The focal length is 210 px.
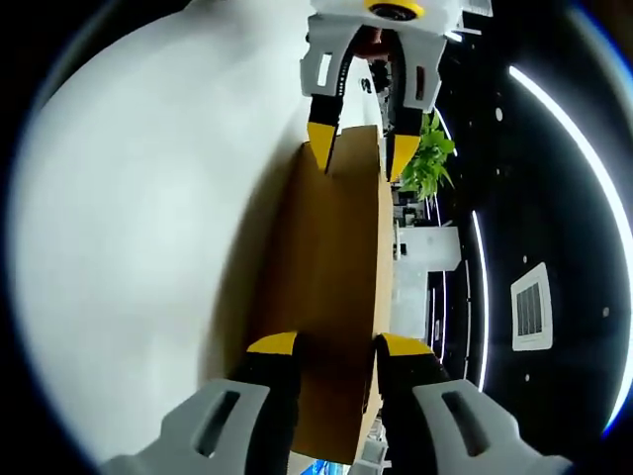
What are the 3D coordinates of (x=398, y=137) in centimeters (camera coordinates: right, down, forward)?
(5.1, -8.1, 14.0)

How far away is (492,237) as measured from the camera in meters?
3.013

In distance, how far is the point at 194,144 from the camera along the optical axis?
0.104m

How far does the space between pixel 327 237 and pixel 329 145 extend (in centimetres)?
7.3

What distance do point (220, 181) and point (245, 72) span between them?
0.382ft

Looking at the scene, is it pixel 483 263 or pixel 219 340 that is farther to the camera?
pixel 483 263

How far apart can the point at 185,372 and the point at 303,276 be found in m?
0.105

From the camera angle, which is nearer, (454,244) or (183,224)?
(183,224)

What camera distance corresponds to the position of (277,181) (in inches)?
7.81

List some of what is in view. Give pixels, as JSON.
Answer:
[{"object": "ceiling vent", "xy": [529, 307]}]

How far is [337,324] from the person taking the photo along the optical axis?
11.0 centimetres

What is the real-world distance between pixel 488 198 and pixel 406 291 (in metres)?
3.353

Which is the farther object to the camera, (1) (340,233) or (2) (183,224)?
(1) (340,233)

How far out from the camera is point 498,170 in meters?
2.483

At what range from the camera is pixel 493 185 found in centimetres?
279.1

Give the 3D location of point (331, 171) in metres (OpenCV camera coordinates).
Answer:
(0.001, -0.063, 0.179)

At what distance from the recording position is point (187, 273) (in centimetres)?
10.3

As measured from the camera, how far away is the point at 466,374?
331.1cm
